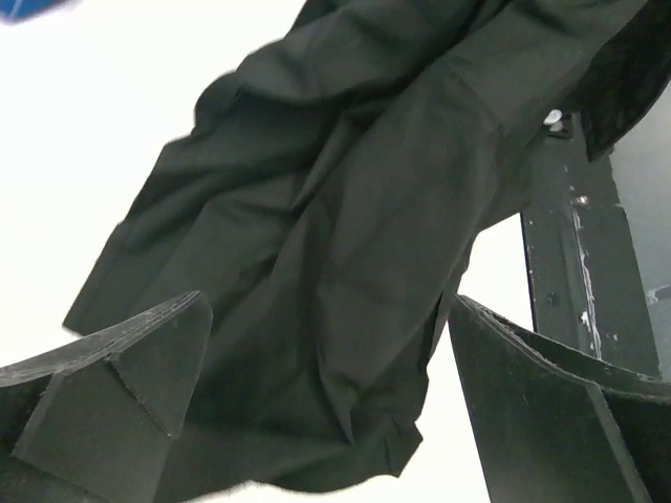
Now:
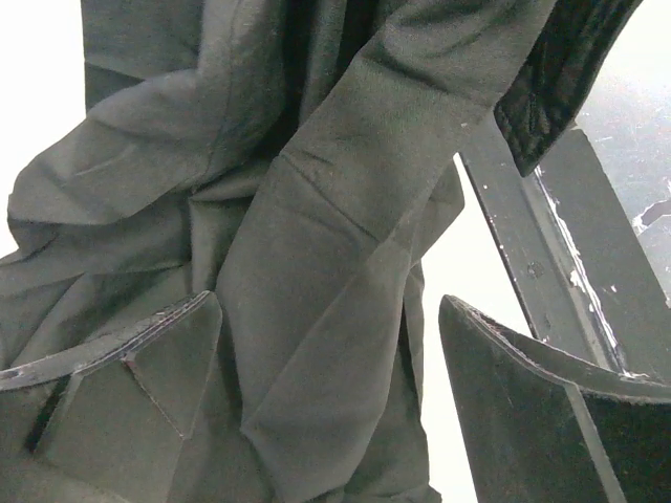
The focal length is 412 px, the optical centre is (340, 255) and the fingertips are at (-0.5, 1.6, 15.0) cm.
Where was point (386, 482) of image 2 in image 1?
[386, 401]
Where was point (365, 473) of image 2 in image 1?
[374, 391]
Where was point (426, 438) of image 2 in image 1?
[427, 383]
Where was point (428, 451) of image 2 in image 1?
[425, 394]
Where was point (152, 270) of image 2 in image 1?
[273, 170]
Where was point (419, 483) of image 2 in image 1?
[411, 416]
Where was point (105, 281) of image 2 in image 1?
[232, 174]
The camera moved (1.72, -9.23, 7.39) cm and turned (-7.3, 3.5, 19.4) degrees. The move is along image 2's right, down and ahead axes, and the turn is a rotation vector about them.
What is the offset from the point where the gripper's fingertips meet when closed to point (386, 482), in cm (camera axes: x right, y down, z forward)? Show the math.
Match in image 1: (386, 401)
Lens distortion: small
Corrected for the turn = (386, 401) rotated by (7.3, -3.5, -19.4) degrees = (395, 326)
Shift in y = 326 − 482 = -156 px
Pixels from centre = 326 − 255 = 71 px
Depth = (focal length × move down − pixels from centre × move ahead) ÷ shift = (412 × (-9.23) − 71 × 7.39) ÷ (-156) = (-3802.76 − 524.69) ÷ (-156) = -4327.45 ÷ (-156) = 27.7 cm
Right of the camera = (x − centre x) × depth ÷ focal length = (386 − 340) × 27.7 ÷ 412 = 3.1 cm
Down from the camera = (y − centre y) × depth ÷ focal length = (482 − 255) × 27.7 ÷ 412 = 15.3 cm
From the fingertips = (right, down, depth) − fingertips = (3.1, 15.3, 27.7) − (-0.5, 1.6, 15.0) = (3.6, 13.7, 12.7) cm
Is that point where the fingertips would close? no
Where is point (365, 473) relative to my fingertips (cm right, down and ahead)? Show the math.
Match in image 1: (374, 391)
Lens distortion: small
Corrected for the turn = (374, 391) rotated by (7.3, -3.5, -19.4) degrees = (382, 321)
Shift in y = 321 − 473 = -152 px
Pixels from centre = 321 − 255 = 66 px
Depth = (focal length × move down − pixels from centre × move ahead) ÷ shift = (412 × (-9.23) − 66 × 7.39) ÷ (-152) = (-3802.76 − 487.74) ÷ (-152) = -4290.5 ÷ (-152) = 28.2 cm
Right of the camera ≈ 1.8 cm
Down from the camera ≈ 15.1 cm
From the fingertips = (right, down, depth) − fingertips = (1.8, 15.1, 28.2) − (-0.5, 1.6, 15.0) = (2.3, 13.5, 13.2) cm
Is that point where the fingertips would close? no
